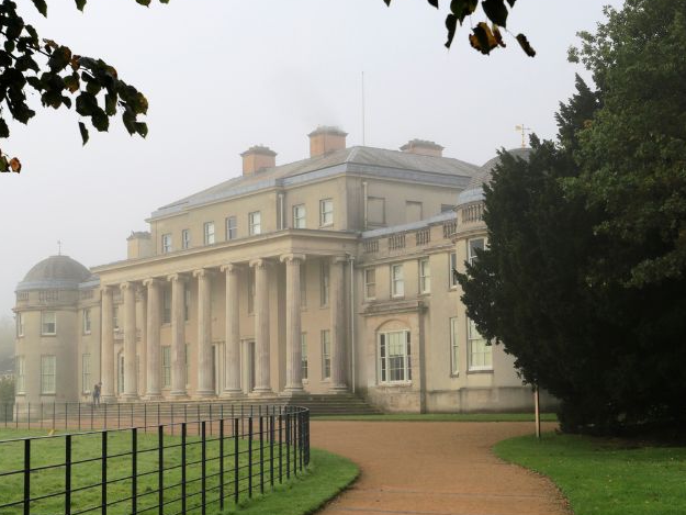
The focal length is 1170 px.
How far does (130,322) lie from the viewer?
71.8 meters

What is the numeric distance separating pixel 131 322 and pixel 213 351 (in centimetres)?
696

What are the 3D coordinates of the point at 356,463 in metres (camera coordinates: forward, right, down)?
(26.17, 0.29, 4.59)

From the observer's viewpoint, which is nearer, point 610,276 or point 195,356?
point 610,276

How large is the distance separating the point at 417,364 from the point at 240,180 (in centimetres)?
2567

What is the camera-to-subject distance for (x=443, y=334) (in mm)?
53530

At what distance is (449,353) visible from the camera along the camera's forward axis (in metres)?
52.9

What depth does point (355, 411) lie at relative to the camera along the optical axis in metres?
55.5

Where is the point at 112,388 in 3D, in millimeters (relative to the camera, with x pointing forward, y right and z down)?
(73454, -14530, 8239)

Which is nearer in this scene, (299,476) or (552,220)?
(299,476)

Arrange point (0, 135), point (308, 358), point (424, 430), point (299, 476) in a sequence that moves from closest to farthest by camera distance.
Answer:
point (0, 135) → point (299, 476) → point (424, 430) → point (308, 358)

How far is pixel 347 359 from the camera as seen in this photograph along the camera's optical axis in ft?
196

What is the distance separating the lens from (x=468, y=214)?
5081cm

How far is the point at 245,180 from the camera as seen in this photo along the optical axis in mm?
75374

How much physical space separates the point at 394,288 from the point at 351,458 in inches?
1206

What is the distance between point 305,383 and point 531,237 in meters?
31.5

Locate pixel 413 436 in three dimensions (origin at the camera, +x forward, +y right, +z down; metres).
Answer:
(35.56, 2.12, 5.40)

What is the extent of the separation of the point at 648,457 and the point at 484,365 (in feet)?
80.9

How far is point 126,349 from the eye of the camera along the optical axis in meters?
70.9

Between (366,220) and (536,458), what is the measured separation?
3812cm

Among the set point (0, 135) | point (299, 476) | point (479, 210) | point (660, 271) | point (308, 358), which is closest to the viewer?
point (0, 135)

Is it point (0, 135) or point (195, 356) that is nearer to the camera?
point (0, 135)

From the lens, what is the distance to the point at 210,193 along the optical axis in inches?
2942
